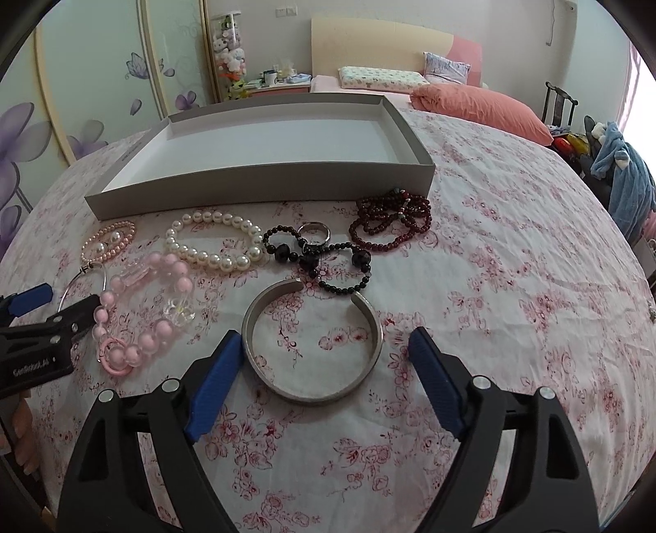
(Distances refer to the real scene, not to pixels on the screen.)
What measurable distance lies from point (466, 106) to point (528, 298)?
1.14m

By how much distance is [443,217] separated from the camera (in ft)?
0.59

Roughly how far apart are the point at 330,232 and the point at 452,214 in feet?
0.33

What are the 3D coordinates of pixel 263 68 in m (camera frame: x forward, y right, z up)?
(1.642, -0.554, 1.712)

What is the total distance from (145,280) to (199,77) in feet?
7.27

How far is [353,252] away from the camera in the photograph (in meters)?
0.15

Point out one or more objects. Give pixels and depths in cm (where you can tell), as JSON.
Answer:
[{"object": "shallow grey box", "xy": [263, 189], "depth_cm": 17.6}, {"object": "silver ring", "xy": [314, 233]}, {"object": "wide silver cuff", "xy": [310, 395], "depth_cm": 10.6}, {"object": "black bead bracelet", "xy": [345, 287]}, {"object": "white pearl bracelet", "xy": [213, 255]}, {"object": "dark red bead bracelet", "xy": [389, 224]}]

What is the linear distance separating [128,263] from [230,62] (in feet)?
7.11

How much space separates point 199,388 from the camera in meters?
0.07

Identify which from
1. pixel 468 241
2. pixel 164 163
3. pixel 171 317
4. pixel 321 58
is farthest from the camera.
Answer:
pixel 321 58

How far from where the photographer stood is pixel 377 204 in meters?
0.18

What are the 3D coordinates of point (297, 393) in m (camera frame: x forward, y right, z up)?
(0.107, -0.014, -0.059)

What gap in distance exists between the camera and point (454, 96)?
861 mm

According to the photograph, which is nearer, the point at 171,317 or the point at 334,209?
the point at 171,317

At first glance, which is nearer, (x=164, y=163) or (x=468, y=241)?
(x=468, y=241)

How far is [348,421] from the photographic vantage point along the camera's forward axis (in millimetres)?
98

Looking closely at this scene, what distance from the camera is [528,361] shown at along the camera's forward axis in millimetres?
106

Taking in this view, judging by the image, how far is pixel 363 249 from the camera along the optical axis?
0.16m
